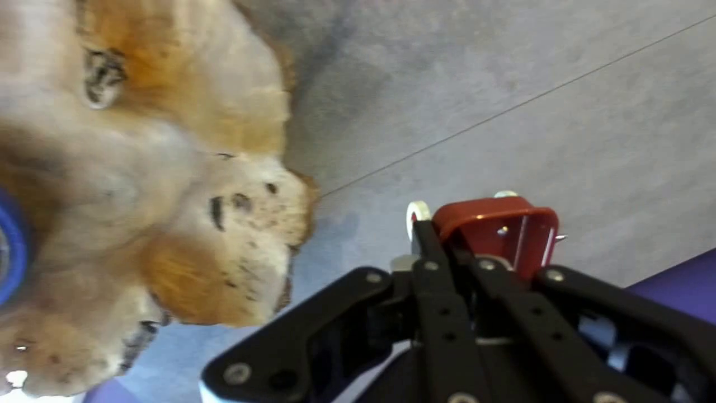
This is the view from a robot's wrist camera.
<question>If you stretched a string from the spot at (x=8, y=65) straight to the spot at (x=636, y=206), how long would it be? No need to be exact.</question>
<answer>46 cm.</answer>
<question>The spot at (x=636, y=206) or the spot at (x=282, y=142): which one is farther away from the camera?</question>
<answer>The spot at (x=636, y=206).</answer>
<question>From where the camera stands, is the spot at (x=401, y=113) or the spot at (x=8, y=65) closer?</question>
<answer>The spot at (x=8, y=65).</answer>
